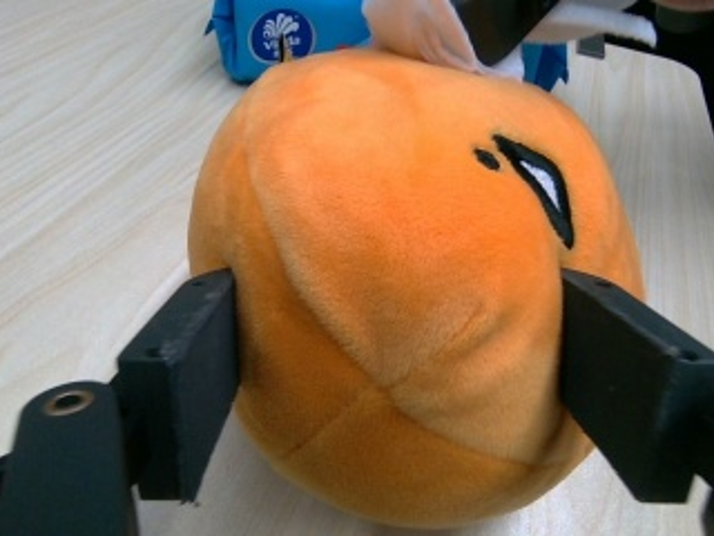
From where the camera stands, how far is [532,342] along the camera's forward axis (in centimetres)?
8.1

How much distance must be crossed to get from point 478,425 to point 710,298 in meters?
0.190

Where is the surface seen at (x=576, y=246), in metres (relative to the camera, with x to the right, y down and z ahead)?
(0.042, -0.004, 0.094)

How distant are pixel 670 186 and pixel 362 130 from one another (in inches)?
9.92

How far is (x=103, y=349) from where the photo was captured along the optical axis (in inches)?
6.41

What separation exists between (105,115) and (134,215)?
0.085 meters

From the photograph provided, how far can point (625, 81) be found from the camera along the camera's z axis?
355 millimetres

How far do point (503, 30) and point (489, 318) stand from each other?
0.271ft

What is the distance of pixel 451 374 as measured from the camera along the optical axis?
7.6 cm

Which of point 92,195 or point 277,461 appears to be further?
point 92,195

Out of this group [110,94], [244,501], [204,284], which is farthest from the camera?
[110,94]

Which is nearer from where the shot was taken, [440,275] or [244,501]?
[440,275]

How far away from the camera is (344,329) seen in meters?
0.075

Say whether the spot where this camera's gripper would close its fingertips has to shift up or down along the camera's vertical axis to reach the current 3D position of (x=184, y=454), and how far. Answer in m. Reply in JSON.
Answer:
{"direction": "down", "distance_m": 0.018}

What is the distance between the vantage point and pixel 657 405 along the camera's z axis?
6.7cm

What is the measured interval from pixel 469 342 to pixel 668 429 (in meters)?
0.029

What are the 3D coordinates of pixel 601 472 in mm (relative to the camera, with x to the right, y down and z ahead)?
(77, 64, 152)

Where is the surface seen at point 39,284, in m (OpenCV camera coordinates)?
(-0.118, 0.006, 0.178)

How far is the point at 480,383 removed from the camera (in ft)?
0.252

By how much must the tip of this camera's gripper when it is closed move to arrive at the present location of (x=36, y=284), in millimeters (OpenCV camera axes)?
(-127, -1, 64)

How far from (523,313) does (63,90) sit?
289 mm

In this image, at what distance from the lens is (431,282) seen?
74 mm

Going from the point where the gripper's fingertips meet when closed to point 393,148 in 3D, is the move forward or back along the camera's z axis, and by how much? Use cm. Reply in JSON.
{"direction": "back", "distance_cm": 2.2}

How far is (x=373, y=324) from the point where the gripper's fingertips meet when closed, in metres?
0.039

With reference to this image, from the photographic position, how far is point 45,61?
28.8 cm

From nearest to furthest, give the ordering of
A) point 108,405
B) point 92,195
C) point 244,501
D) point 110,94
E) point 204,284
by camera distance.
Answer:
point 108,405
point 204,284
point 244,501
point 92,195
point 110,94

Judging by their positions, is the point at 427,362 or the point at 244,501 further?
the point at 244,501
